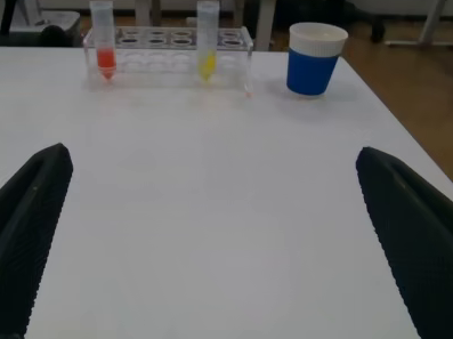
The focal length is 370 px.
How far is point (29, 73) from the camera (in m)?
0.60
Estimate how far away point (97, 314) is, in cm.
27.0
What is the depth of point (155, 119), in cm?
49.2
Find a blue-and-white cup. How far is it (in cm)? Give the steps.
Position in the image: (317, 38)
Edges: (314, 94), (319, 23)
Size in the image = √((319 - 314)² + (94 - 23)²) = 71 px
Actual size ≈ 10.3 cm
Depth = focal length · actual size / size in the image = 370 · 10.3 / 71 = 53.7 cm
